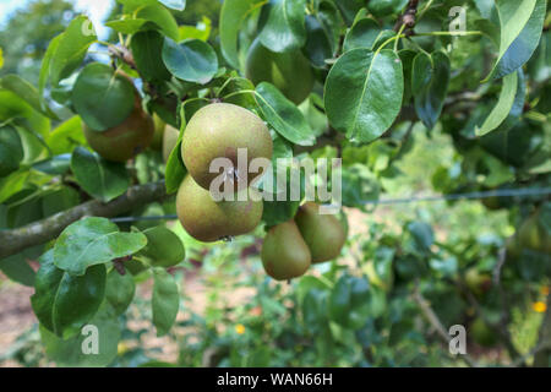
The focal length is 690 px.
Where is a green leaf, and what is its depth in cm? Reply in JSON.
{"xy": [364, 93], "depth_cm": 52.4}
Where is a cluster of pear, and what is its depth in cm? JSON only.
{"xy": [197, 161], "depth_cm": 49.0}
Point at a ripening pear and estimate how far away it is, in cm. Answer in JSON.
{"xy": [224, 141], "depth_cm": 48.3}
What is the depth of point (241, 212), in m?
0.529
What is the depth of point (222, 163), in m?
0.490
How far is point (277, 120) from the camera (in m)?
0.529
